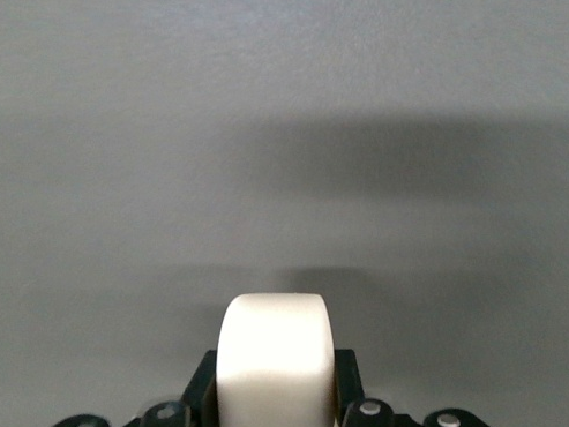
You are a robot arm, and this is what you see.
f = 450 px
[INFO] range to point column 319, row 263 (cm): 20.0
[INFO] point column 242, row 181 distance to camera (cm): 19.1
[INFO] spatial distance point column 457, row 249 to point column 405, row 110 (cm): 6.5
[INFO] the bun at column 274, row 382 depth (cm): 13.1
